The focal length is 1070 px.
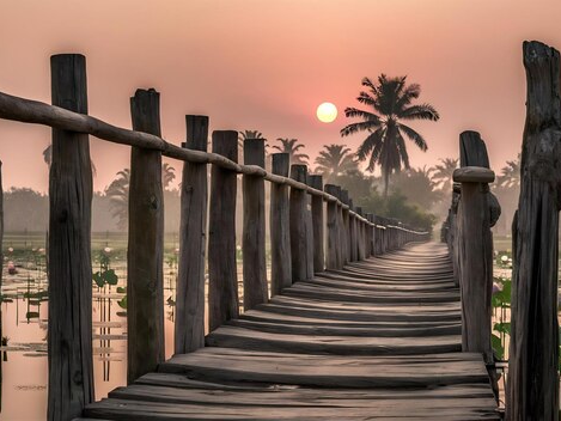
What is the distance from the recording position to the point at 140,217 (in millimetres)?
5460

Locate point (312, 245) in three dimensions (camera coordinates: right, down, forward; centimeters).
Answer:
(36, 39, 1195)

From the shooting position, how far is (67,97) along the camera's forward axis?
4.56 meters

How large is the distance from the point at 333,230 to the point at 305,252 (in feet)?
9.89

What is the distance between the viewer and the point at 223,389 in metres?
5.16

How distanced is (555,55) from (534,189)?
1.50ft

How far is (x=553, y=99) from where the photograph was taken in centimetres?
366

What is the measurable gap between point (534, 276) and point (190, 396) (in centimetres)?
189

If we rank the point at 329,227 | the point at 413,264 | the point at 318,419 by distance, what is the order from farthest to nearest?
the point at 413,264, the point at 329,227, the point at 318,419

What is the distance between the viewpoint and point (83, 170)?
453cm

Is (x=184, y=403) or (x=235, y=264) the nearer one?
(x=184, y=403)

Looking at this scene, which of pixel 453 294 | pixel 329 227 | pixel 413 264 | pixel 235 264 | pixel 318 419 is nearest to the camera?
pixel 318 419

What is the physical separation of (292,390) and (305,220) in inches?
233

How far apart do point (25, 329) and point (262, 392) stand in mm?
9458

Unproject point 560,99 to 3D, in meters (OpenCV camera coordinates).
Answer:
(0.95, -0.38, 3.68)

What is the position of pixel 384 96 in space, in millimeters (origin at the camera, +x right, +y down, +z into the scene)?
(6303, -6922, 65303)

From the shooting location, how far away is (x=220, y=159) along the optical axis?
22.4ft

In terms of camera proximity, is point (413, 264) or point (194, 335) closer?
point (194, 335)

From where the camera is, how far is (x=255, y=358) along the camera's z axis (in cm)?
596

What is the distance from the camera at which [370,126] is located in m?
65.2

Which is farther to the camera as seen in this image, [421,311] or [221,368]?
[421,311]

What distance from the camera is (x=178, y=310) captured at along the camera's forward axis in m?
6.25

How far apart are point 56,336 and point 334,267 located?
962 centimetres
